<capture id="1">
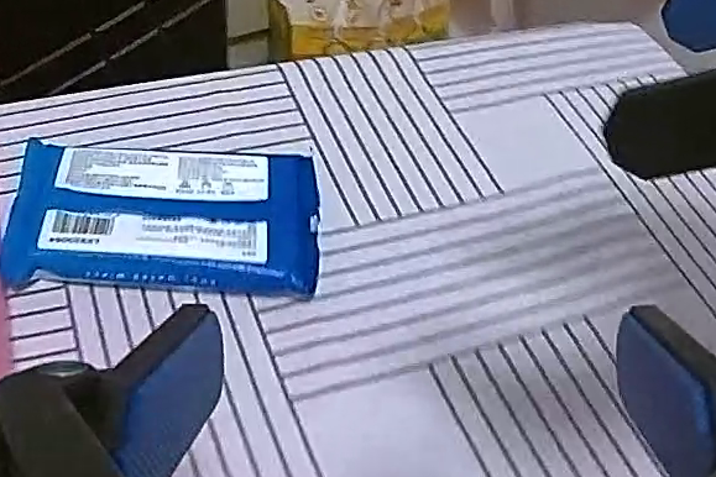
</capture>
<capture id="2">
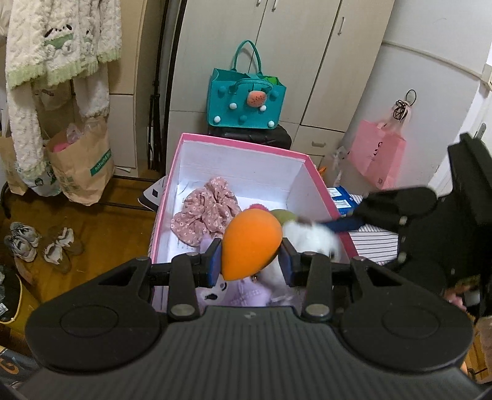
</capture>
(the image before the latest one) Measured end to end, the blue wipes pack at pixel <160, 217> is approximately 0.124 m.
